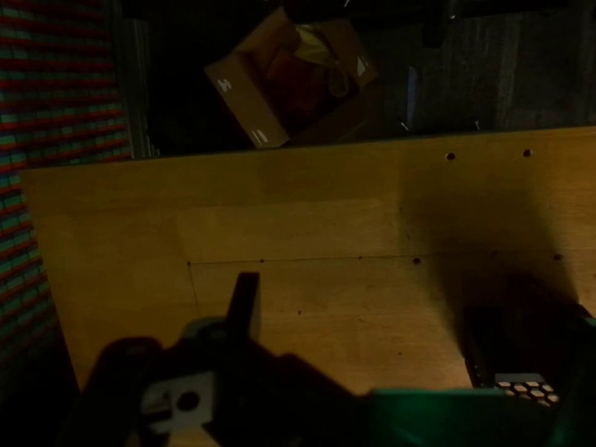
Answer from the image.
Distance of the spot at pixel (11, 124) from camera < 65 centimetres? Return a boolean.
false

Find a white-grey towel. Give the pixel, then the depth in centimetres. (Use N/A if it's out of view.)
N/A

How far is the spot at pixel (498, 92) from me, looking through this camera?
roughly 134 centimetres

Give the pixel coordinates of the cardboard carton. (Use N/A if it's out of view.)
(243, 102)

